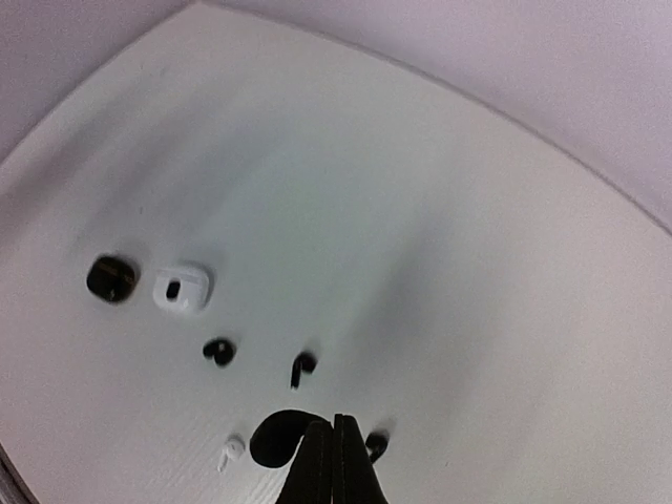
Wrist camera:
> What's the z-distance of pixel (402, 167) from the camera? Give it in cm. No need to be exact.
About 38 cm from the camera.
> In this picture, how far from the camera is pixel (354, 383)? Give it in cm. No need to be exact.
About 29 cm.
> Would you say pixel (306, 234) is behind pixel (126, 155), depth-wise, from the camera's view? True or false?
False.
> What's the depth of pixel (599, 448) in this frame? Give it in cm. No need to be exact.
Looks like 25 cm.
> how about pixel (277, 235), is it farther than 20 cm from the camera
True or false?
True.
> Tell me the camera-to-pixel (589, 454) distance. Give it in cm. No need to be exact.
25 cm from the camera.
